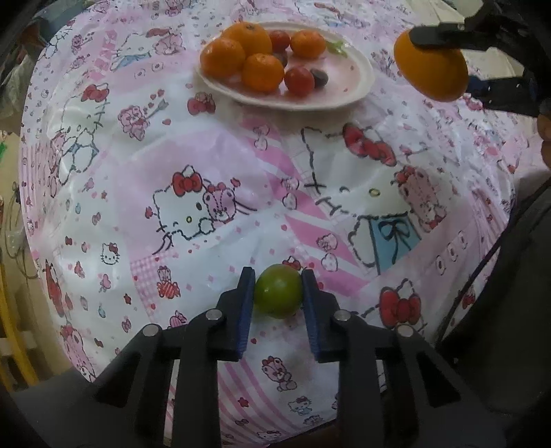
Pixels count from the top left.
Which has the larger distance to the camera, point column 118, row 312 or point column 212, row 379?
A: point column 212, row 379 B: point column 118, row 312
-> B
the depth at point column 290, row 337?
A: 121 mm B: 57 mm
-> A
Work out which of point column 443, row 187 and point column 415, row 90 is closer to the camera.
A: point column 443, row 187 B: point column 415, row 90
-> A
